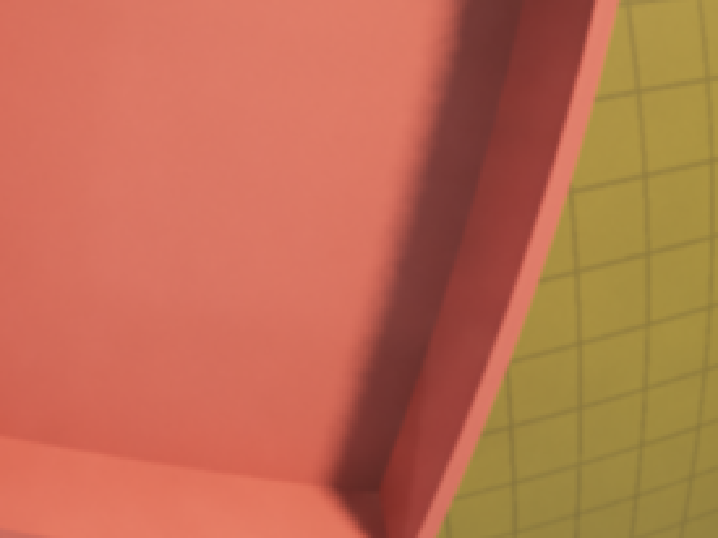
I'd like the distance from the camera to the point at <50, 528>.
The depth is 7.7 inches.
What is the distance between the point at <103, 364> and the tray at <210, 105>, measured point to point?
They're about 3.7 inches apart.
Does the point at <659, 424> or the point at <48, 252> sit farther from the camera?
I think the point at <659, 424>.
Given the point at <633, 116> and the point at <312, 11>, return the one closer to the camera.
Going with the point at <312, 11>.
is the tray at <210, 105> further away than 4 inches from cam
Yes.
